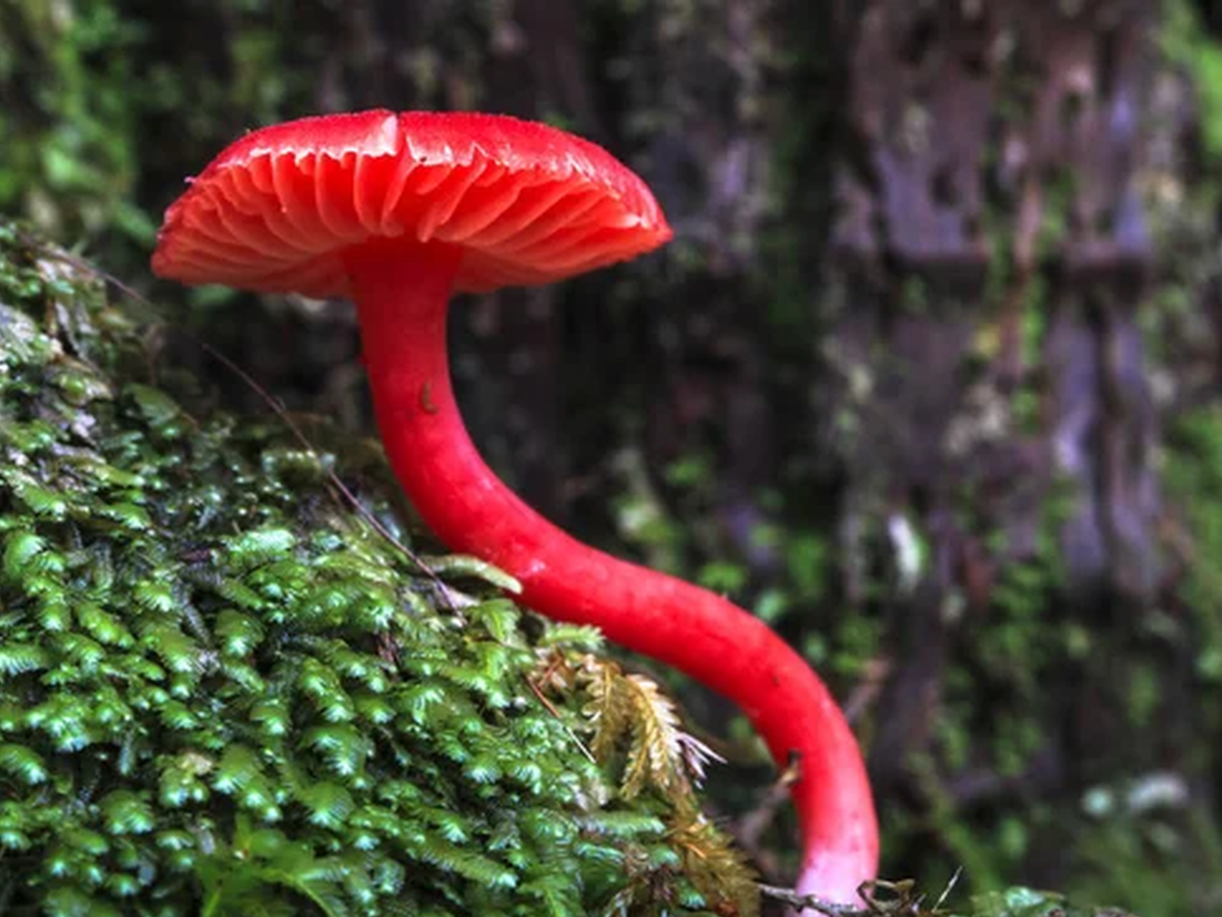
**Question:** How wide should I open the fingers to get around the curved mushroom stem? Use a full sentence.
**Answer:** The true width of the curved mushroom stem is 5 millimetres.

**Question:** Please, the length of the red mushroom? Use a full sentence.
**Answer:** Based on the photo, the length of the red mushroom is estimated at 59 millimetres.

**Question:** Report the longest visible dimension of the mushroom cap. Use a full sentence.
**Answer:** Measured end to end, the mushroom cap is approximately 28 millimetres.

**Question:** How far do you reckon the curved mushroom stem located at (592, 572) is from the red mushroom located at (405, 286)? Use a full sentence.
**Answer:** Measured point to point, the curved mushroom stem located at (592, 572) and the red mushroom located at (405, 286) are 22 millimetres apart.

